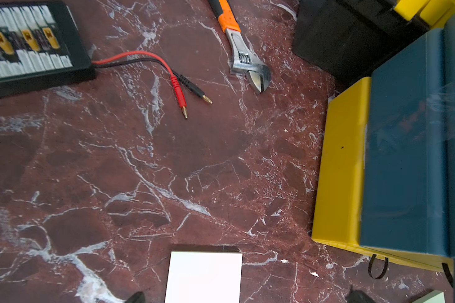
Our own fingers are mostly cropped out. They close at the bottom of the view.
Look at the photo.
how far to the charger board @ 8,45 from the fingertips 27.4cm
